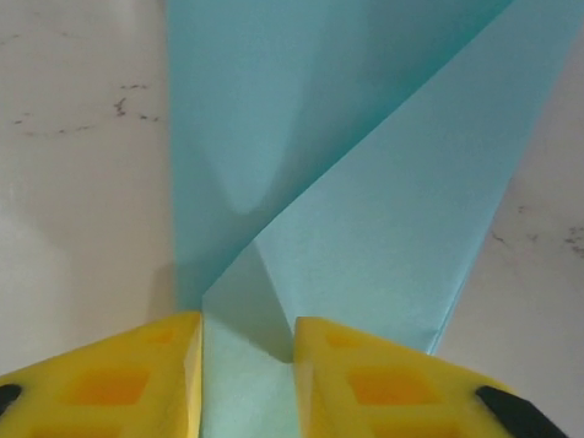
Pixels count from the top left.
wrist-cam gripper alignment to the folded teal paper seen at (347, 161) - Right 0.019 metres; up 0.030 metres
